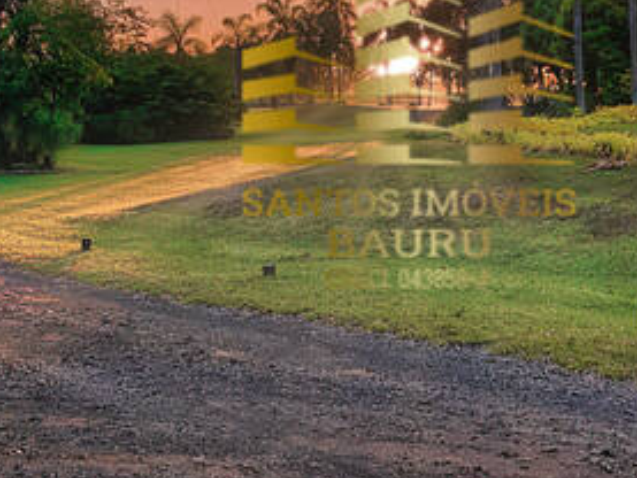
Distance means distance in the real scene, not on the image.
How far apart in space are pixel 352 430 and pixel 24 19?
2743cm

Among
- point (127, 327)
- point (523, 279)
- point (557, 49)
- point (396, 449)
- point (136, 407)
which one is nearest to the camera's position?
point (396, 449)

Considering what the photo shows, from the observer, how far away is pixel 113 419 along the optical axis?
22.8 feet

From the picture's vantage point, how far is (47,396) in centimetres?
763

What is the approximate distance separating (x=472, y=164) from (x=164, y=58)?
36.8 meters

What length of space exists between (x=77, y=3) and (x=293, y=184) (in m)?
21.0

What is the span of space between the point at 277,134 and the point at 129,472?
142 ft

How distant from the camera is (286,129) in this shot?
50258mm

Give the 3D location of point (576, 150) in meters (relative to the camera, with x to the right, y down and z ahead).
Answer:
(6.07, -2.07, 19.42)

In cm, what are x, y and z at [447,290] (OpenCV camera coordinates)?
(175, 68, 1150)

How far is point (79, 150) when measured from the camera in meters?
49.3

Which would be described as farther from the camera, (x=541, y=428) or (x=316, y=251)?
(x=316, y=251)

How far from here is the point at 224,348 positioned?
9.06m

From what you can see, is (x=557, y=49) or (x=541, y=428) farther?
(x=557, y=49)

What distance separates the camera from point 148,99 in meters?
53.4

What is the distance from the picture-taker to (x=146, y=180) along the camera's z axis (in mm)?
31458

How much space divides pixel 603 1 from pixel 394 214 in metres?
37.3

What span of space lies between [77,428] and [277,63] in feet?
229

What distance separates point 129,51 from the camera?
5598 centimetres

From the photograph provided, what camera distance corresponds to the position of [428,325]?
9528 millimetres

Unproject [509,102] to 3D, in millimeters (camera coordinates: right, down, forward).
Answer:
(7093, -5066, 30654)

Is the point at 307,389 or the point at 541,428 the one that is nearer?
the point at 541,428

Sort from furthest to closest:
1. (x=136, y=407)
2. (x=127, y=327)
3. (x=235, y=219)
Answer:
(x=235, y=219), (x=127, y=327), (x=136, y=407)
